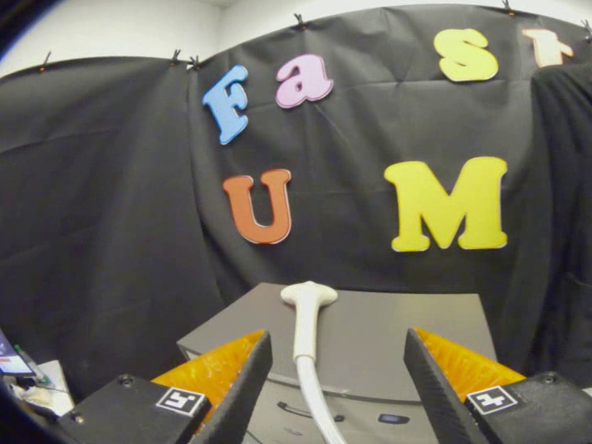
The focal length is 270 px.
<question>What's the distance to the surface at (x=305, y=70) from the camera position (inches)? A rough figure will do. Leave out the unit.</question>
<answer>28</answer>
<question>Camera-wise, the surface at (x=290, y=115) or the grey cabinet near (x=385, y=341), which is closer?</question>
<answer>grey cabinet near (x=385, y=341)</answer>
<question>In the actual world, the surface at (x=286, y=90) is how far from the grey cabinet near (x=385, y=341) (inches)? A rough figure will do. Leave out the unit.</question>
<answer>33</answer>
